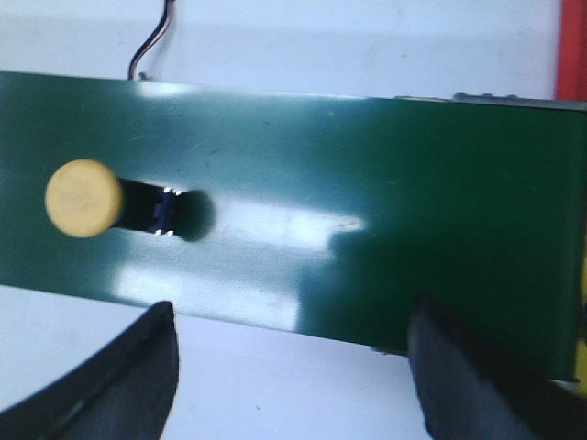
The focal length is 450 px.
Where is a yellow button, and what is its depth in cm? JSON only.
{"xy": [84, 197], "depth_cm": 16.6}
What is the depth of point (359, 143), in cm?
26.8
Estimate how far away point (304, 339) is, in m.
0.336
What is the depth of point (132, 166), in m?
0.289
